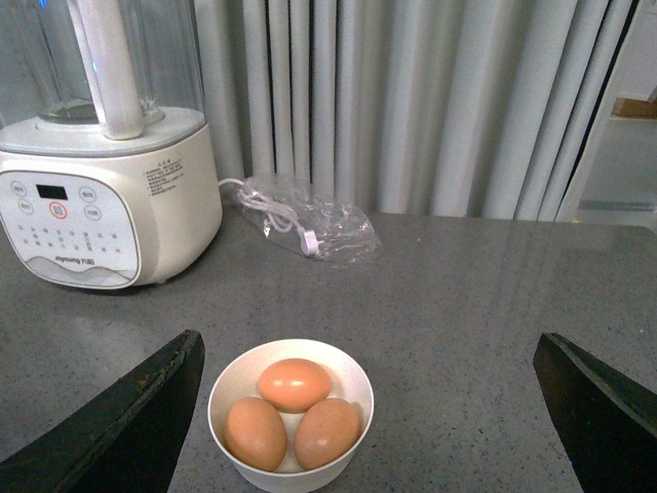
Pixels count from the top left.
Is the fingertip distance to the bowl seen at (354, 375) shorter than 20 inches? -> yes
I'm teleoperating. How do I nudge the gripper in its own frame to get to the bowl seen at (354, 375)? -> right 0.5 inches, then down 6.9 inches, then forward 6.1 inches
